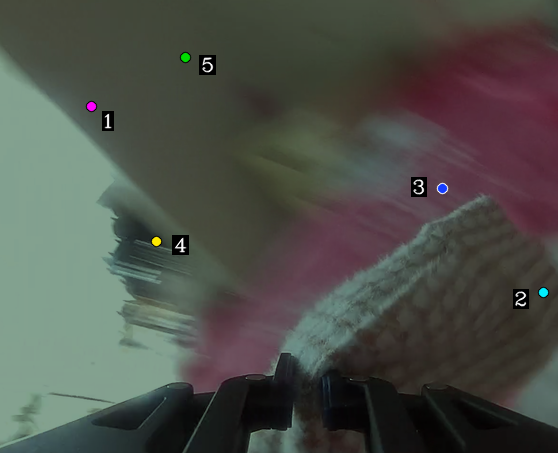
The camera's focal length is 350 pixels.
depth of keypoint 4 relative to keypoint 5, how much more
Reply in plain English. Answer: by 412 mm
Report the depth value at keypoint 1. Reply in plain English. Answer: 1167 mm from the camera.
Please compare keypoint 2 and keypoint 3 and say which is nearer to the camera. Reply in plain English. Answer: Keypoint 2 is nearer the lens.
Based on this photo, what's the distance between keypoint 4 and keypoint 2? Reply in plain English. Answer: The distance is about 1722 mm.
